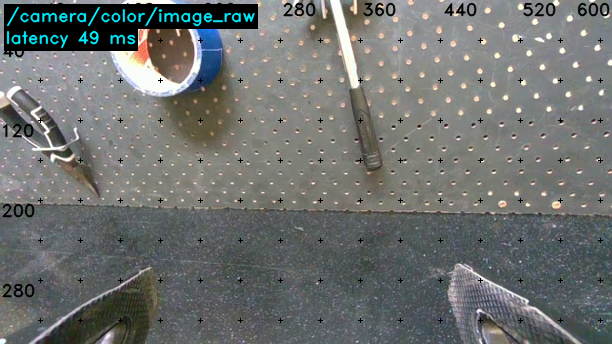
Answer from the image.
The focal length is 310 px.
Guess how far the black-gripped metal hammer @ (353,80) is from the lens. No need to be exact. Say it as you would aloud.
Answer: thirty centimetres
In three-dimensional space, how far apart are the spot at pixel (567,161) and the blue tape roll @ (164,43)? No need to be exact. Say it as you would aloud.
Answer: forty-two centimetres
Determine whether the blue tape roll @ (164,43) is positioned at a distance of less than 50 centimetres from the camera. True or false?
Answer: true
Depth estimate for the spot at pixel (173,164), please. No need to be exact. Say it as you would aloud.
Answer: forty centimetres
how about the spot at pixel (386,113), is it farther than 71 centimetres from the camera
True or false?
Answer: false
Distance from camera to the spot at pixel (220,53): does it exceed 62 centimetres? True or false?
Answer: false
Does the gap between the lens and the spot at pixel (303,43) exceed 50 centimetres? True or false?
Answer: false
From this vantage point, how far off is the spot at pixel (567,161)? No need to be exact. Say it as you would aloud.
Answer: thirty centimetres
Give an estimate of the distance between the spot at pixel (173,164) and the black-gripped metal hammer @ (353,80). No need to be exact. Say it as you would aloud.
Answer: twenty-five centimetres
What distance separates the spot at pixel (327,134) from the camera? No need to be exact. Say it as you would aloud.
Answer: thirty-four centimetres
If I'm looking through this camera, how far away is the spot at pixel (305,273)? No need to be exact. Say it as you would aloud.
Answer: thirty centimetres
